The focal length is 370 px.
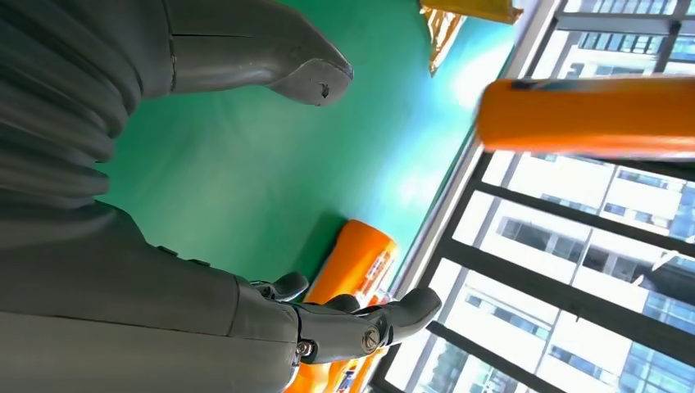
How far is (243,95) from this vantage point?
298mm
